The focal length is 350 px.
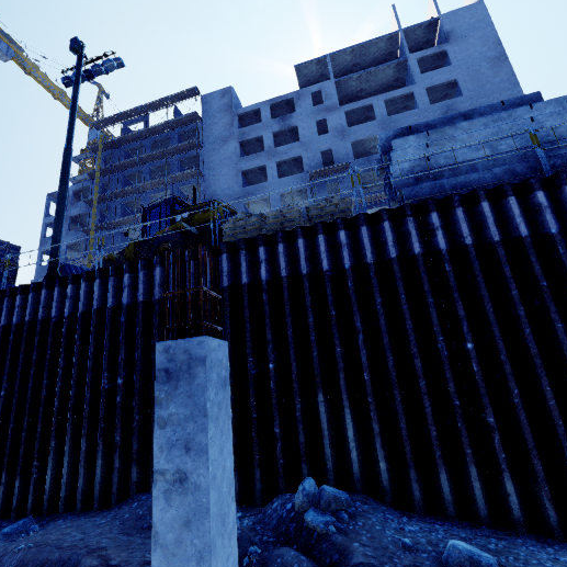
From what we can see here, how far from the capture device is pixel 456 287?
24.5ft

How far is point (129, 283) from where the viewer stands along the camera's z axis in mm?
9523

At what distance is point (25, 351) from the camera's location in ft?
32.2

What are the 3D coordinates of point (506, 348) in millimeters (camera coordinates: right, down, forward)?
(4140, 1191, 7018)

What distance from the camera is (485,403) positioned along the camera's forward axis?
22.5 ft

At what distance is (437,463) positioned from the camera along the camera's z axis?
6790 millimetres

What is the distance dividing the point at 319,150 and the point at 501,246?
3210cm

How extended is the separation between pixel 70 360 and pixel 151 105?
43754 mm

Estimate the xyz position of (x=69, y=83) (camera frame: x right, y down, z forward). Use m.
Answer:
(-9.98, -9.31, 15.16)

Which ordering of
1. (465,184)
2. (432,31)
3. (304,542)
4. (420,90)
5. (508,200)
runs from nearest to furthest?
(304,542) < (508,200) < (465,184) < (420,90) < (432,31)

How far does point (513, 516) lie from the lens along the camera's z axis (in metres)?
6.37

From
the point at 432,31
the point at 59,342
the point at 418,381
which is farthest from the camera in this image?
the point at 432,31

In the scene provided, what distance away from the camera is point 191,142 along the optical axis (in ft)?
129

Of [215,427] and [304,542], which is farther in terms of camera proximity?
[304,542]

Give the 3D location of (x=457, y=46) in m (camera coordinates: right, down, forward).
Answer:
(17.50, -24.07, 35.88)

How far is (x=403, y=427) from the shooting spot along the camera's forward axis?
23.2ft

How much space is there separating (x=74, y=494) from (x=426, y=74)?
1689 inches

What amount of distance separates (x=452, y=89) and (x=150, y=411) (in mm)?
42159

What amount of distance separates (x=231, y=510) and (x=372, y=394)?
4.30 m

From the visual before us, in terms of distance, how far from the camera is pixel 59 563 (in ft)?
18.8

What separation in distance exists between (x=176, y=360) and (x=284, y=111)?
4406 centimetres

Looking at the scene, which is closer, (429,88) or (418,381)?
(418,381)

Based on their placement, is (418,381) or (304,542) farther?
(418,381)
